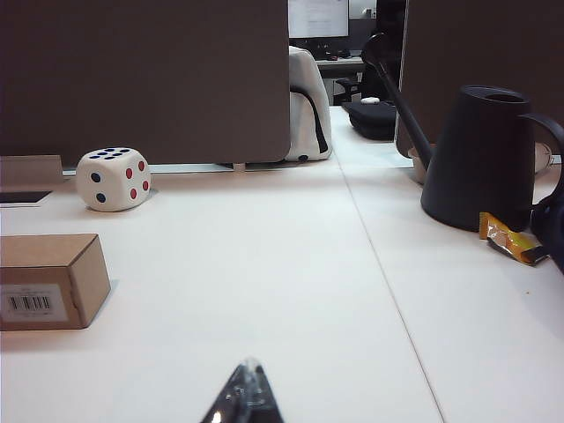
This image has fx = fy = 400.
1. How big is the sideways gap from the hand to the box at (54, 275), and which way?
19.7 centimetres to the left
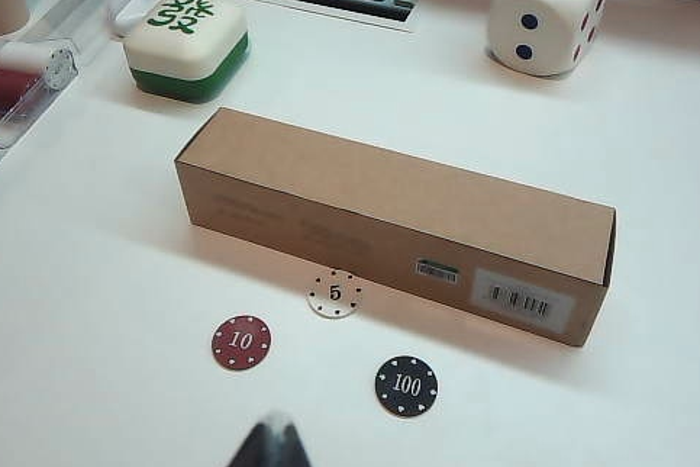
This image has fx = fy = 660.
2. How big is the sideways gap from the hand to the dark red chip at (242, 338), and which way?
5.8 centimetres to the left
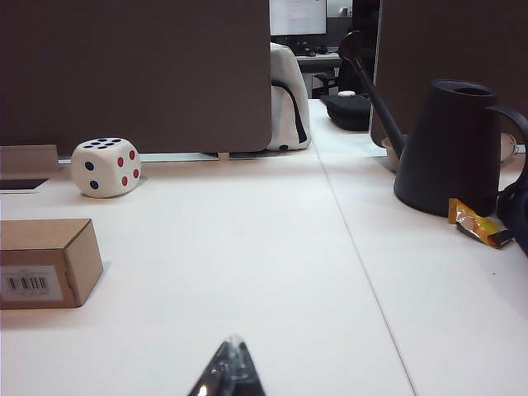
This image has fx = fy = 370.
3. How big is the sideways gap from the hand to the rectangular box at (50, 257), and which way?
19.7 centimetres to the left
